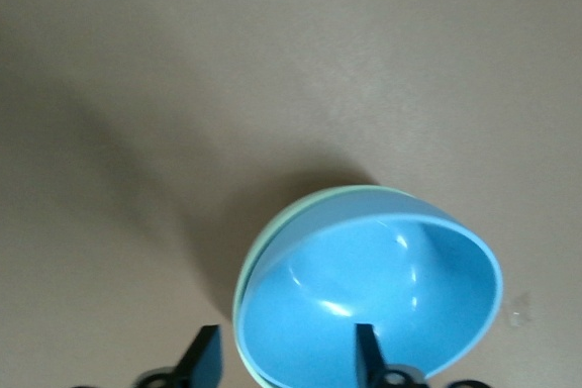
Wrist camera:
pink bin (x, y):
not in the image
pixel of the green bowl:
x=246, y=274
